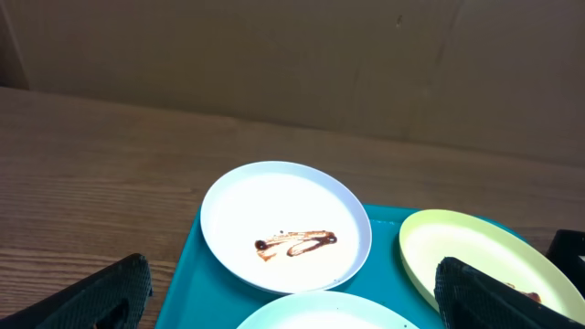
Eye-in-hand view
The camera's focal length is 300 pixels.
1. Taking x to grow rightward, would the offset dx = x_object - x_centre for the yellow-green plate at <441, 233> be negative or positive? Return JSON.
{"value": "positive"}
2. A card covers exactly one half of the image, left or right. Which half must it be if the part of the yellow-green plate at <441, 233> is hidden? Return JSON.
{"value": "right"}
